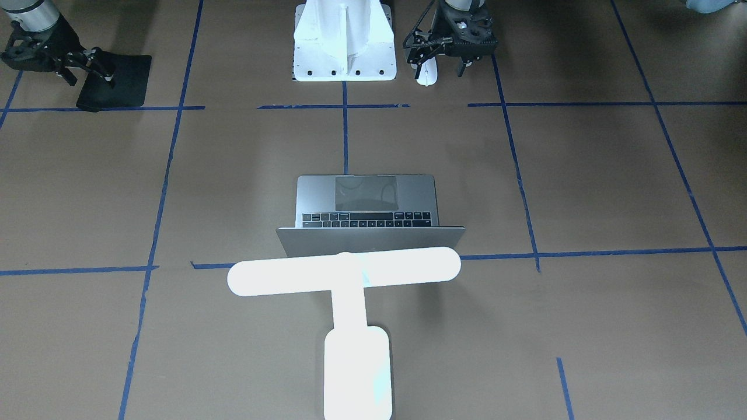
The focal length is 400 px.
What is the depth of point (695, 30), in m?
1.18
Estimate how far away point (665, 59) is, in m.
1.12
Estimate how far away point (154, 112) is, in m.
0.97
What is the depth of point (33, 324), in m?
0.76
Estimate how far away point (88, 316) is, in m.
0.78
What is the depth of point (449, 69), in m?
1.05
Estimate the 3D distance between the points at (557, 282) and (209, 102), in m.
0.90
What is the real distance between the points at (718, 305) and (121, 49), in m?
1.51
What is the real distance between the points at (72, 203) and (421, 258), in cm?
80.3
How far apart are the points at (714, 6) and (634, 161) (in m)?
0.35
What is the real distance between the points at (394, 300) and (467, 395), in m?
0.22
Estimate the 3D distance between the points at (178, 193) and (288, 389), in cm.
47.6
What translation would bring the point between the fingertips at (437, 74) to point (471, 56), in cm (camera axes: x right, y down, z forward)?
5.9, -2.0, -3.7
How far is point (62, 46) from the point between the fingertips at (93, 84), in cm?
13.3
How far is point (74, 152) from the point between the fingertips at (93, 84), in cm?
16.0
